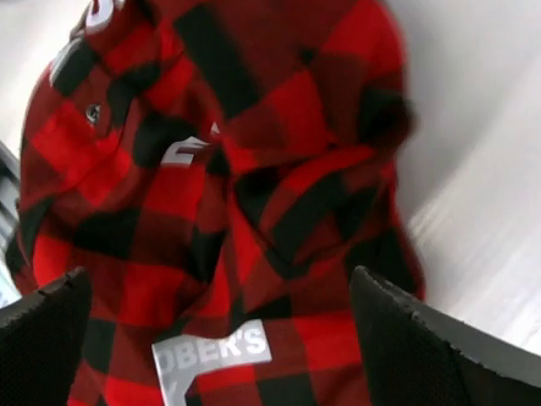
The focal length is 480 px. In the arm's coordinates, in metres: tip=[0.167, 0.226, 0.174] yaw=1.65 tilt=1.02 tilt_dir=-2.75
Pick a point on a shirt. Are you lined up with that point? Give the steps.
Shirt: at (231, 219)
Going straight down, the gripper lands at: (286, 267)
Gap right in the image ≈ -0.033 m
Gap up in the image ≈ 0.023 m
Image right, in the arm's axes = (cos(yaw), sin(yaw)) = (cos(1.65), sin(1.65)) = (-0.079, 0.997)
Image up, in the arm's axes = (-sin(yaw), cos(yaw)) = (-0.997, -0.079)
Move = gap right · image right + gap up · image up = -0.033 · (-0.079, 0.997) + 0.023 · (-0.997, -0.079) = (-0.020, -0.035) m
New position = tip + move = (0.167, 0.226) + (-0.020, -0.035) = (0.147, 0.191) m
Distance to move = √((-0.020)² + (-0.035)²) = 0.040 m
Lined up (within 0.02 m)? 0.040 ≥ 0.02, so no
